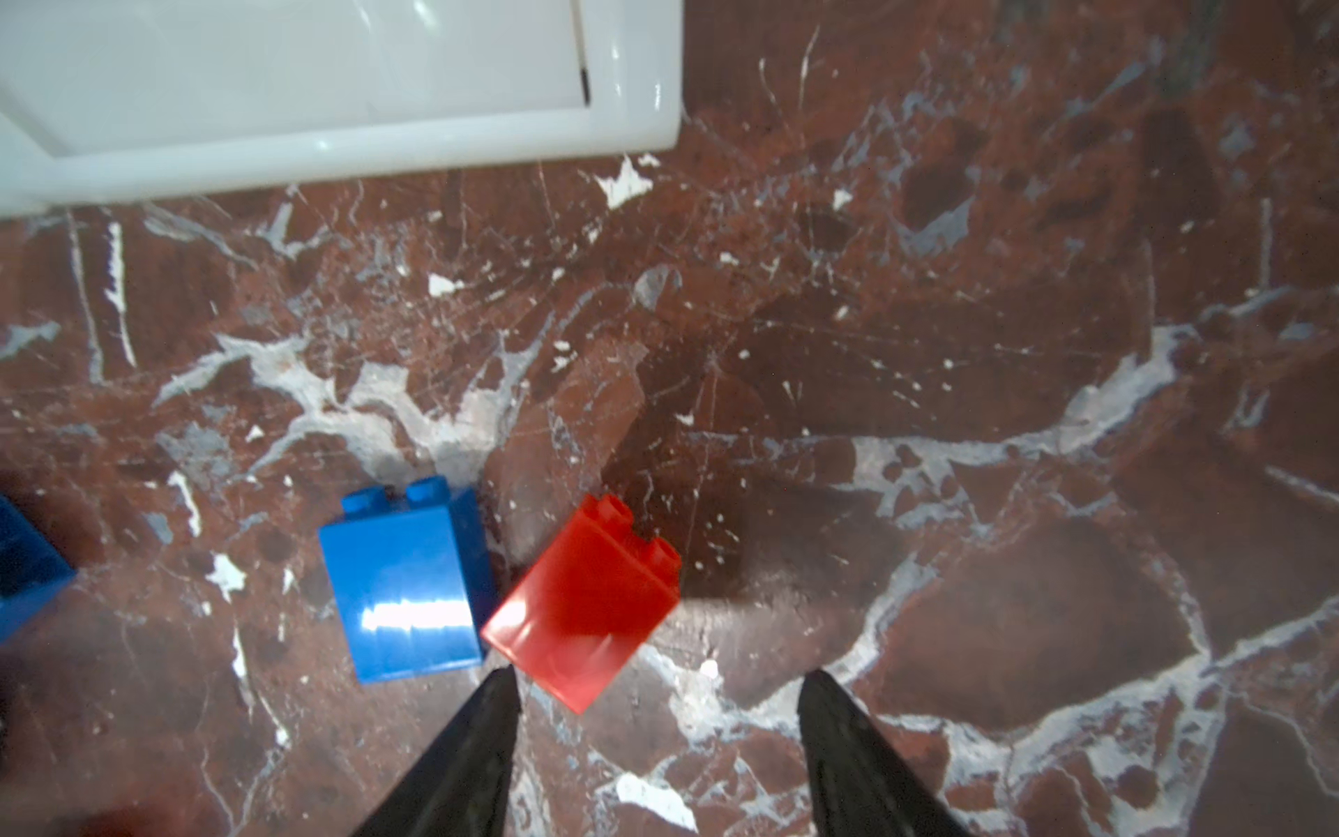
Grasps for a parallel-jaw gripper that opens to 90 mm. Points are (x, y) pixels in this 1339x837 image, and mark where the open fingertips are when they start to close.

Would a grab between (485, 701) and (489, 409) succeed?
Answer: Yes

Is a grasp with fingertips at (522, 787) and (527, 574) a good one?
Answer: No

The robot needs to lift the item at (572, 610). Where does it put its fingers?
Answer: [[508, 694], [518, 466]]

